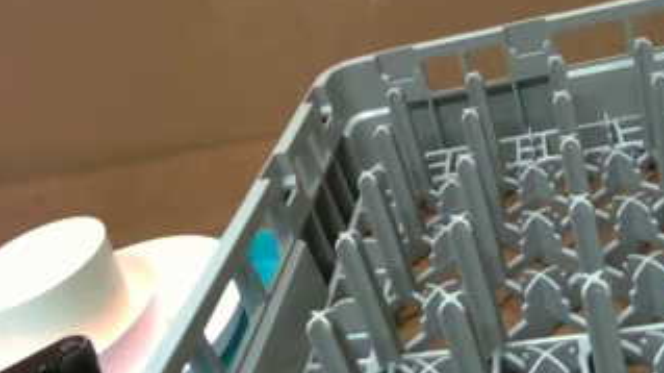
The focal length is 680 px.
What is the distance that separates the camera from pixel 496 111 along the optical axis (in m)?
0.485

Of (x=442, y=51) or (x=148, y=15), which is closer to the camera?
(x=442, y=51)

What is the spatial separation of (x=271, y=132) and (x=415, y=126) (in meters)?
0.249

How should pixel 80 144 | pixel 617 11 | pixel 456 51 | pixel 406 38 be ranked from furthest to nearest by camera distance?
pixel 80 144, pixel 406 38, pixel 456 51, pixel 617 11

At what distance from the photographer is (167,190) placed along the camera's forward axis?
2.195 feet

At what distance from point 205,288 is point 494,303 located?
130 mm

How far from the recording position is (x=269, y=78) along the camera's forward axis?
666 mm

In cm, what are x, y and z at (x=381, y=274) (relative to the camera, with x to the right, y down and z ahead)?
(3.1, 5.1, 40.8)

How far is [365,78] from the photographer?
0.488 metres

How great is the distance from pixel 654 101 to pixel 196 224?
14.77 inches

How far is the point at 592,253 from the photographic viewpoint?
0.946 feet

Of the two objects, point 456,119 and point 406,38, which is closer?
point 456,119

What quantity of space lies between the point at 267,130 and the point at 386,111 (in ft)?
0.767

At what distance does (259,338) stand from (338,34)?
1.171ft

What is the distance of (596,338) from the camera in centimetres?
24.7

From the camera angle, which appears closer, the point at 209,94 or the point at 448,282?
the point at 448,282

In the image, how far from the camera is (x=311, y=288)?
392 mm

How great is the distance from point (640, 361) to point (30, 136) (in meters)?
0.698

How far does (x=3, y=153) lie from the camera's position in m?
0.817

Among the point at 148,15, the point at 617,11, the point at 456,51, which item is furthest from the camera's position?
the point at 148,15

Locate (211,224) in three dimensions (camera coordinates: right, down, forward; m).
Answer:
(-0.096, 0.029, 0.577)

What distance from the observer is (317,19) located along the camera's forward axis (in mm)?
618

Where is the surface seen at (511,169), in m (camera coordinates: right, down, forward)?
(0.124, -0.011, 0.455)
